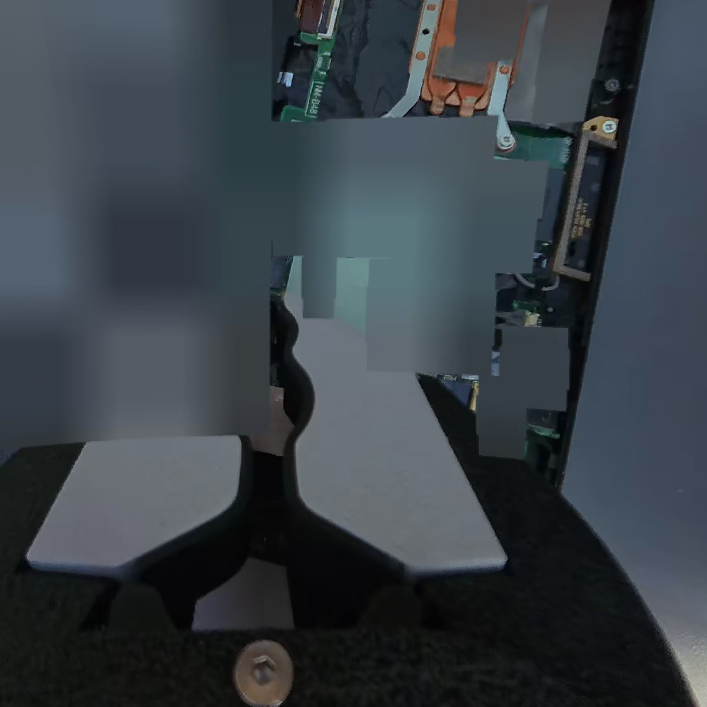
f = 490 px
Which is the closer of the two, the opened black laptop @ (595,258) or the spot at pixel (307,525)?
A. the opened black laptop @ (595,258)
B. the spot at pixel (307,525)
B
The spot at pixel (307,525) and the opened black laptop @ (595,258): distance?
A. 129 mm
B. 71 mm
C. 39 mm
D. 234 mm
A
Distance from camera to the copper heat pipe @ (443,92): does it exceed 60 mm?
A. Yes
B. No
A
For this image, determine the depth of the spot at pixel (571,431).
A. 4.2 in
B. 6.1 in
B
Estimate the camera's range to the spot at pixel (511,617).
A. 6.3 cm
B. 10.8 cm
A
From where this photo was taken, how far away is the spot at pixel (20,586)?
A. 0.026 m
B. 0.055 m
B
